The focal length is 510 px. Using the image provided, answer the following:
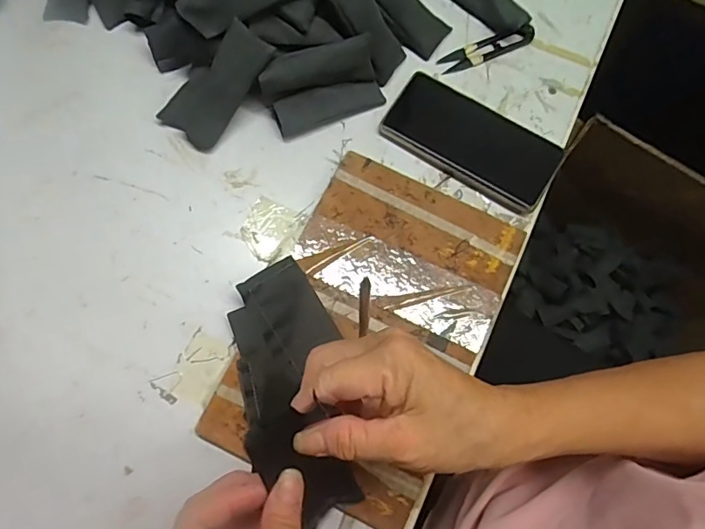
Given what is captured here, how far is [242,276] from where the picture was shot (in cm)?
44.3

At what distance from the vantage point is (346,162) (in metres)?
0.46

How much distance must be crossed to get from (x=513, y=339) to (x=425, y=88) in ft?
0.97

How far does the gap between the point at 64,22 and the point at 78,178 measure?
17.1 cm

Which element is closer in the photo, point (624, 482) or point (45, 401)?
point (624, 482)

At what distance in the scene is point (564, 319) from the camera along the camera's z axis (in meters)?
0.93

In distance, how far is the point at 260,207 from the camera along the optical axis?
462mm

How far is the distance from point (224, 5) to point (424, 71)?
7.60 inches

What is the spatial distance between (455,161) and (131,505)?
39.5 centimetres

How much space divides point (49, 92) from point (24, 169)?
83 mm

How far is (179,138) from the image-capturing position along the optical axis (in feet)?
1.56

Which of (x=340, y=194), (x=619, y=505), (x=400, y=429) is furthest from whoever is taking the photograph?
(x=340, y=194)

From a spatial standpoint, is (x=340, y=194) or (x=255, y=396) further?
(x=340, y=194)

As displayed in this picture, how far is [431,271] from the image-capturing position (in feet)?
1.43

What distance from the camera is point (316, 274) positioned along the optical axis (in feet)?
1.42

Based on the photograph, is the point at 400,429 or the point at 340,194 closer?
the point at 400,429

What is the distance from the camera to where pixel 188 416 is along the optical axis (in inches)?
16.26

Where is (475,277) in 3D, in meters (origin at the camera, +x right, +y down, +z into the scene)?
(0.105, 0.011, 0.436)

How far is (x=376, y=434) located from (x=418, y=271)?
0.696 feet

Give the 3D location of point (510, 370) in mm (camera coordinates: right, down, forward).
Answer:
(184, 123, 595)

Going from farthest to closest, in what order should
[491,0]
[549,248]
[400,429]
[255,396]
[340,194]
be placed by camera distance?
[549,248], [491,0], [340,194], [255,396], [400,429]

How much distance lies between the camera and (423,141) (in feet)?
1.57

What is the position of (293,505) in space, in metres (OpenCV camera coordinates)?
(-0.029, 0.118, 0.250)
